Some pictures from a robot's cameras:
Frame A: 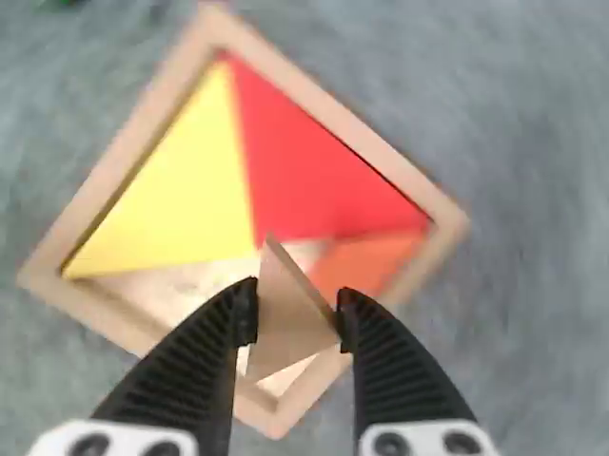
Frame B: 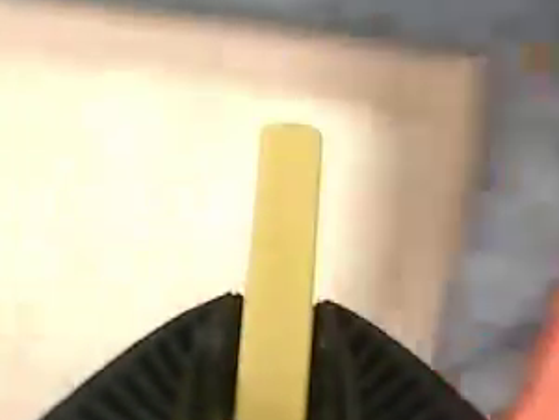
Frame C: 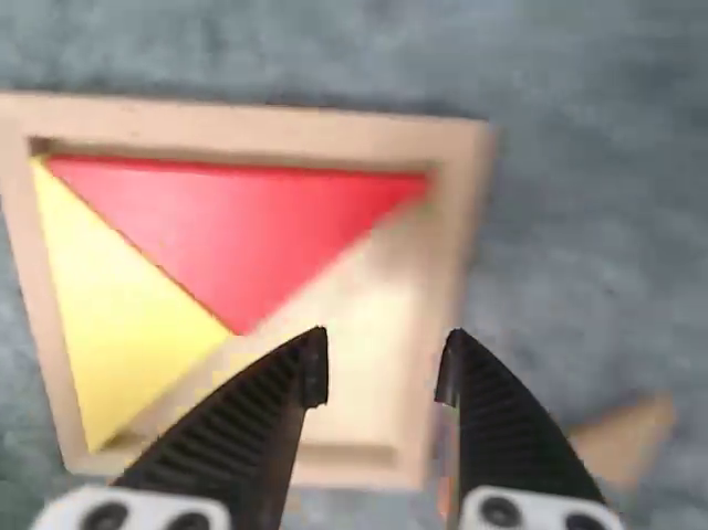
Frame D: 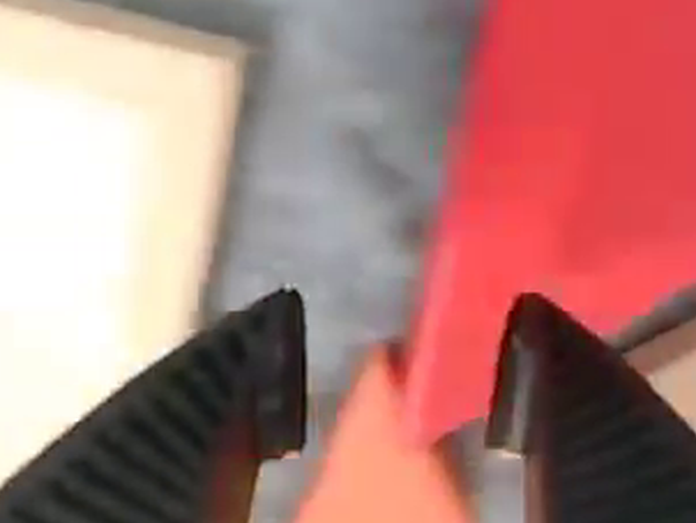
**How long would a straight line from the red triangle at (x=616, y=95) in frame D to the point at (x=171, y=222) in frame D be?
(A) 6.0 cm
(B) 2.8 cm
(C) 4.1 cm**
(A)

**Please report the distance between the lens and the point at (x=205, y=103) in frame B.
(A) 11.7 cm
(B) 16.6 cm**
(B)

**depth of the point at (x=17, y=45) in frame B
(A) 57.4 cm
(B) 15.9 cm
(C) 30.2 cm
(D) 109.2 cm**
(B)

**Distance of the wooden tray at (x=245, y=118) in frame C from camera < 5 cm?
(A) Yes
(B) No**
(B)

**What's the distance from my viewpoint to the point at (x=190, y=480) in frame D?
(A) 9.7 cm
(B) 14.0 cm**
(A)

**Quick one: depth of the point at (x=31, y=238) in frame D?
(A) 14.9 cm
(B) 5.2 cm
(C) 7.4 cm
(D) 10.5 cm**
(A)

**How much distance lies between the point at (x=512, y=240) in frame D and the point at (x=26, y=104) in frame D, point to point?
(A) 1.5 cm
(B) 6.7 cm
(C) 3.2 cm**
(B)

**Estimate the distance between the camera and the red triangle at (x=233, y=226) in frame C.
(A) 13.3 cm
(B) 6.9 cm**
(A)

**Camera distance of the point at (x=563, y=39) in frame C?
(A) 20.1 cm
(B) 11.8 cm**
(B)

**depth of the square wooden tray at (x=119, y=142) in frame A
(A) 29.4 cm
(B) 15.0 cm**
(B)

